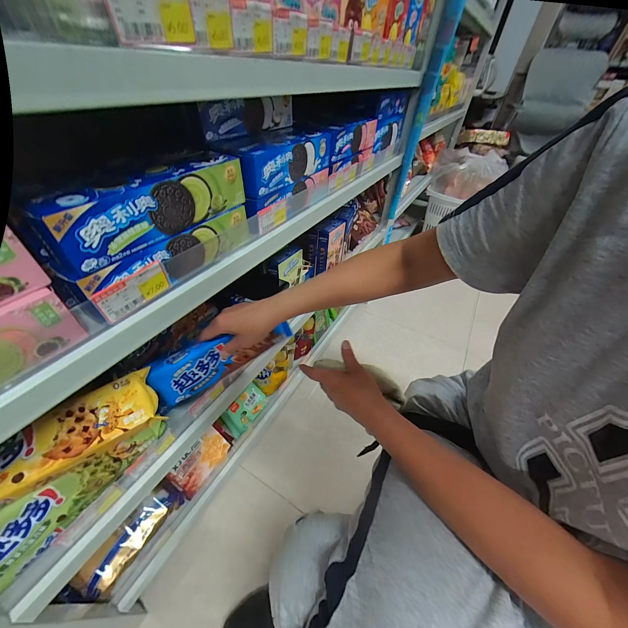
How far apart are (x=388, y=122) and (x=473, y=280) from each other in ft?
2.02

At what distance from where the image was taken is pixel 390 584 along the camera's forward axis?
7.91 inches

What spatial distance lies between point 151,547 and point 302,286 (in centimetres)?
60.8

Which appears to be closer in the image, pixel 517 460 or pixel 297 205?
pixel 517 460

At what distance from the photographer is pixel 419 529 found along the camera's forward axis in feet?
0.79

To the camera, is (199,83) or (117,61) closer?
(117,61)

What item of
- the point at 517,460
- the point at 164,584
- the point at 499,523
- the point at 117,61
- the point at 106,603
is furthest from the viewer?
the point at 164,584

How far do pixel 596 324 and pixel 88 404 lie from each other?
1.593 feet

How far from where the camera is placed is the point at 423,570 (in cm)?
20.7

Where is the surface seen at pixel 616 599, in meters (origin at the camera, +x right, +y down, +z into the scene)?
(0.192, 0.181, 0.169)

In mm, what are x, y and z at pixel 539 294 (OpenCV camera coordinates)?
(198, -17, 234)

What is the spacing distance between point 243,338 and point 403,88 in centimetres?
68.9

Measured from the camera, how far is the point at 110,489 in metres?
0.35

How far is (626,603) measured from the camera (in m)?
0.17

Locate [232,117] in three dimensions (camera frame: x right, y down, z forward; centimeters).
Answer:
(-11.9, -28.9, 39.2)

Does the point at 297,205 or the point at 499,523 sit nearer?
the point at 499,523

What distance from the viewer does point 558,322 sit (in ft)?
0.71

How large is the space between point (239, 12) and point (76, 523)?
23.44 inches

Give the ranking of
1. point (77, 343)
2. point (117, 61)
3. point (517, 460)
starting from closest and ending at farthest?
point (117, 61) → point (77, 343) → point (517, 460)

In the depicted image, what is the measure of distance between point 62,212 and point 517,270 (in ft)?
1.29

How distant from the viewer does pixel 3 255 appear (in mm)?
191

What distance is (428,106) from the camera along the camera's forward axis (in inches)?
29.53

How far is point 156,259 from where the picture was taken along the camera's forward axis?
0.28 metres
